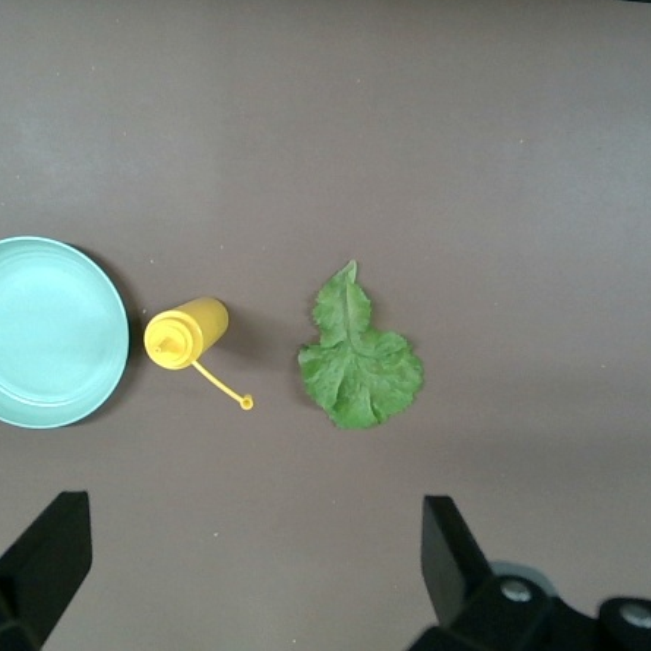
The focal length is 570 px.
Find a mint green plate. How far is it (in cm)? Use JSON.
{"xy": [34, 329], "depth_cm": 59.3}
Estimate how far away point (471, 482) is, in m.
0.60
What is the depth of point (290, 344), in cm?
59.1
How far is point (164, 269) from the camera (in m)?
0.59
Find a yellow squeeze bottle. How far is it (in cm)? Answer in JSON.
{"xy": [183, 332], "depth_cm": 44.0}
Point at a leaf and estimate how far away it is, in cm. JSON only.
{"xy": [362, 372], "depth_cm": 57.9}
